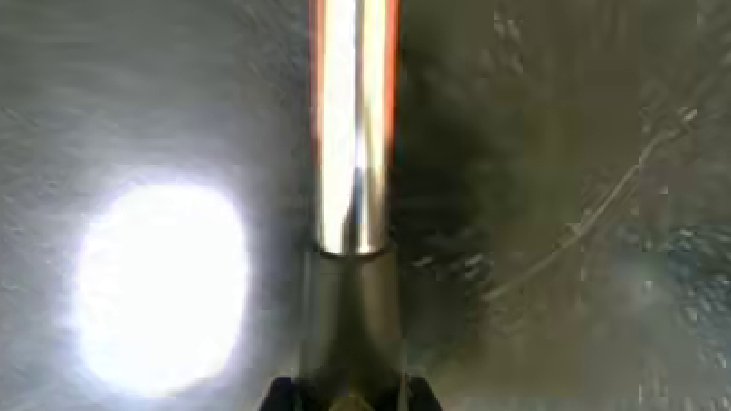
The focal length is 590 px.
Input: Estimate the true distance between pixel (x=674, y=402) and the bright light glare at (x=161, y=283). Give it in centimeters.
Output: 10.2 centimeters
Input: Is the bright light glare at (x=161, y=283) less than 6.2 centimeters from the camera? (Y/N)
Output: N
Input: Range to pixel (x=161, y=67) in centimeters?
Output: 10.4 centimeters
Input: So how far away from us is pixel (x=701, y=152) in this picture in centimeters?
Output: 10.7 centimeters
